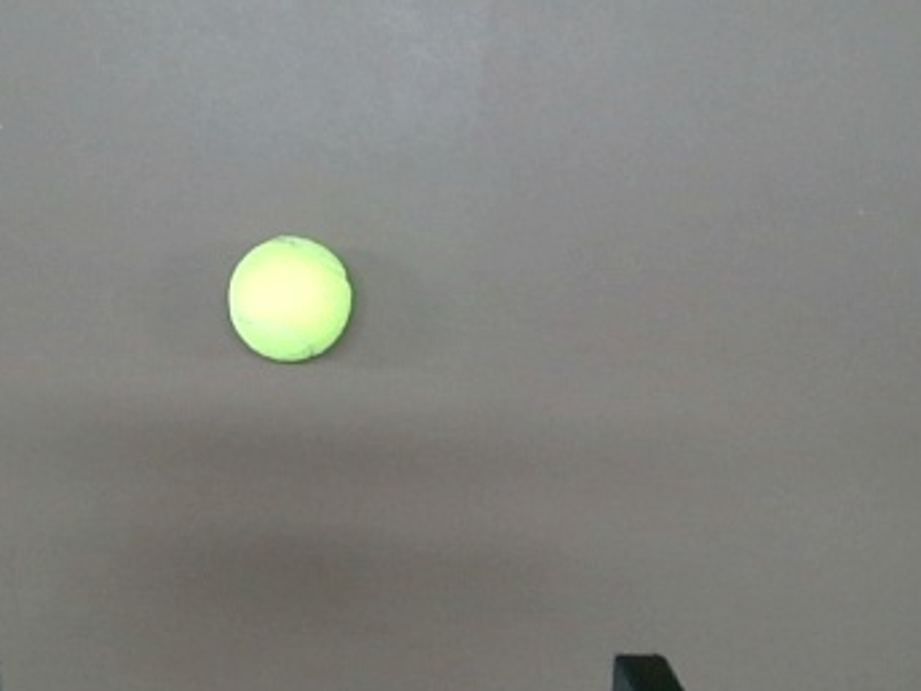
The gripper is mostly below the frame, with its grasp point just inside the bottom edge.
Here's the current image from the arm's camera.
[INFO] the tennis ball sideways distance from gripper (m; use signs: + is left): 0.03
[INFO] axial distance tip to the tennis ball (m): 0.38
